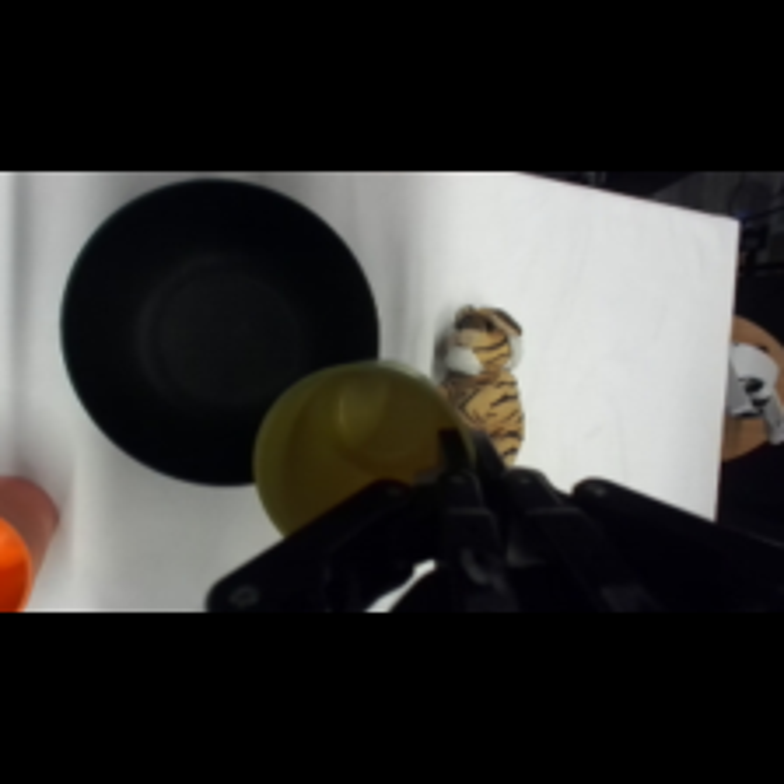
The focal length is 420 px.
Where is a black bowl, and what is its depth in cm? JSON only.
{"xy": [215, 323], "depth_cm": 29.7}
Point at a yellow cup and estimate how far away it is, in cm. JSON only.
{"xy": [348, 442], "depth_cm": 21.2}
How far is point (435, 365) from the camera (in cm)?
36.9
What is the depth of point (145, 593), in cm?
29.4
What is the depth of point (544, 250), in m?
0.41
